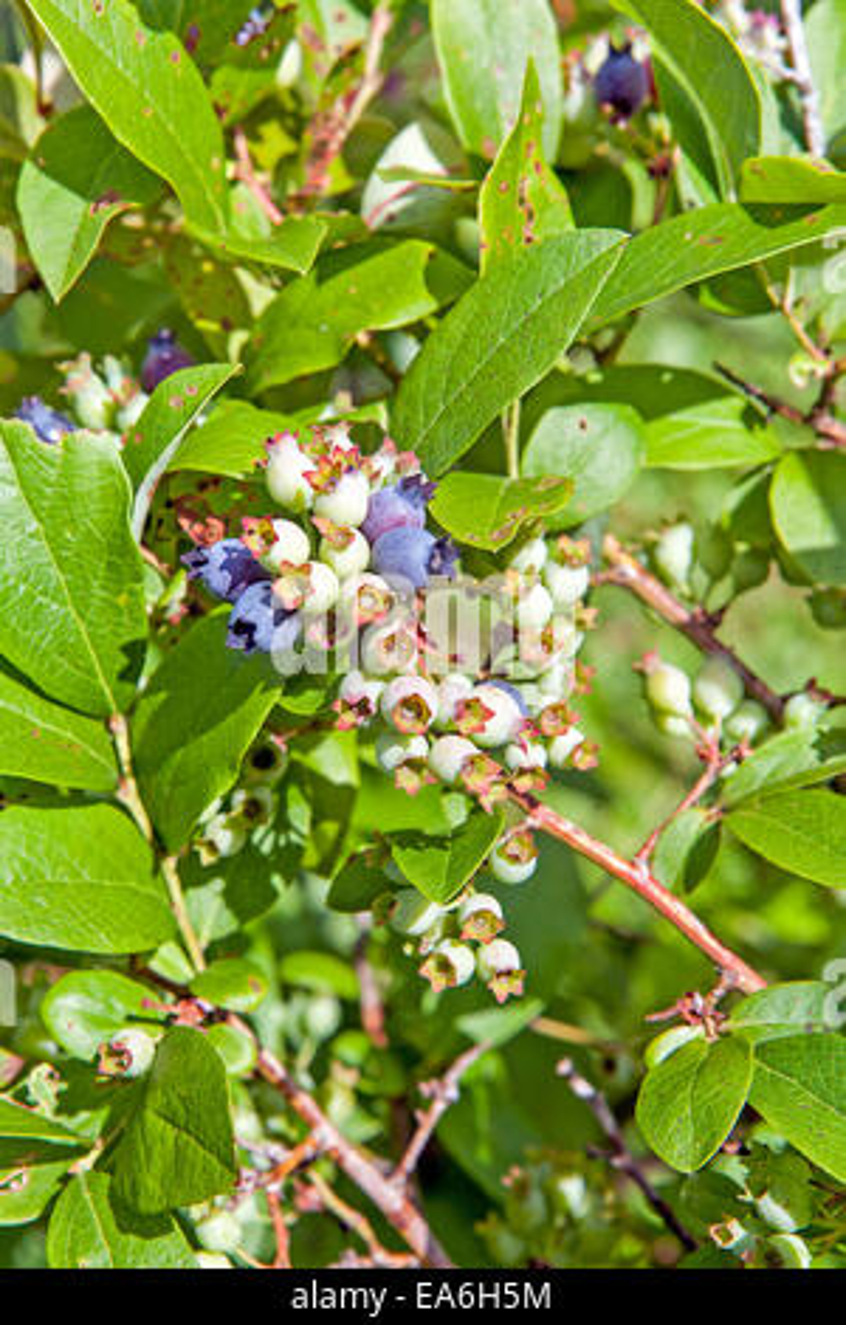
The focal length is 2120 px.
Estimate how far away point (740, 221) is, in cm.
30.3
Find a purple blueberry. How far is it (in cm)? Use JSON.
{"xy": [224, 568], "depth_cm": 28.1}
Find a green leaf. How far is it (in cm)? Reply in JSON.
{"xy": [500, 342], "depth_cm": 28.7}
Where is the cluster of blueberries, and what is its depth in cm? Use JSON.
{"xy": [404, 666], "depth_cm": 28.0}
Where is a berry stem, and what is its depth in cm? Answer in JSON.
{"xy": [641, 889], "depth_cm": 30.6}
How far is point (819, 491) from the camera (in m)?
0.34
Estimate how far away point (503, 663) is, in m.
0.30
